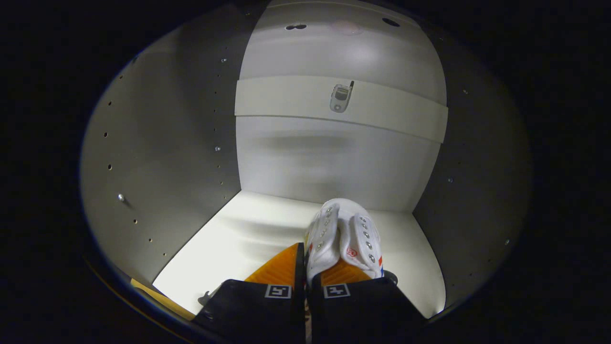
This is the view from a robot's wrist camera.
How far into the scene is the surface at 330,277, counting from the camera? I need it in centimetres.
About 8.1 cm.
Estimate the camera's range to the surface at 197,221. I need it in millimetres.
About 171 mm.
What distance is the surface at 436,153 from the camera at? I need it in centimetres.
About 18.8 cm.
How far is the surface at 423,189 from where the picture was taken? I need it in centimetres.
About 21.9 cm.
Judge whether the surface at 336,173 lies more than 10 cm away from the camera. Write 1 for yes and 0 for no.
1
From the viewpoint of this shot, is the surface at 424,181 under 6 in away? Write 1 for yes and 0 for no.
0
